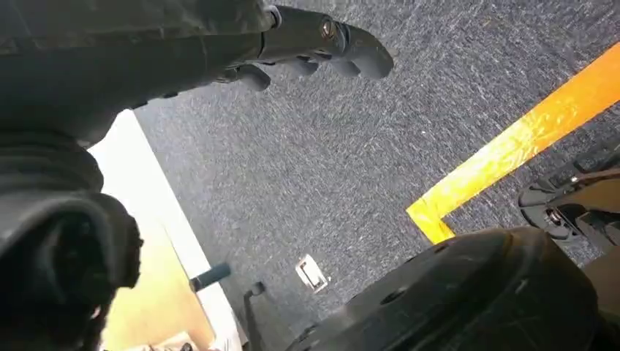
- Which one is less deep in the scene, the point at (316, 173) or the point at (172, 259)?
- the point at (316, 173)
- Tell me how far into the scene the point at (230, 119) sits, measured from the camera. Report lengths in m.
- 1.2 m
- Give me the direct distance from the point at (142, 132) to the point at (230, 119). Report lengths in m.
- 1.2 m
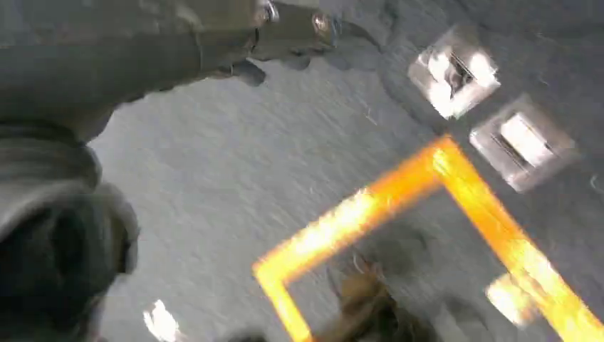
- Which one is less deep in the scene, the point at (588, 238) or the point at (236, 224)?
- the point at (588, 238)
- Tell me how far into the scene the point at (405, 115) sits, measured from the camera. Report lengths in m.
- 0.6 m
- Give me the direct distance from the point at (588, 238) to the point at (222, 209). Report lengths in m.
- 0.8 m
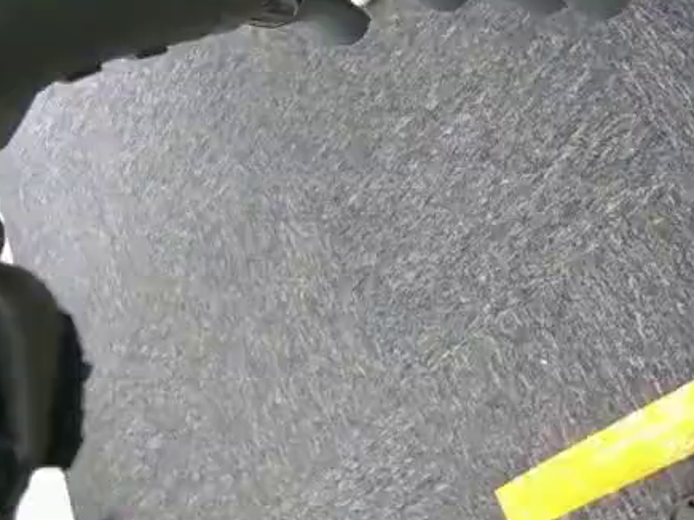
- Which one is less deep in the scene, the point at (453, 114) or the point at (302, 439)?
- the point at (453, 114)
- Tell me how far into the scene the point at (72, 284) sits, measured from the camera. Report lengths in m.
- 1.9 m
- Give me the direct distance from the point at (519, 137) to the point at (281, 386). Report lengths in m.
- 0.6 m
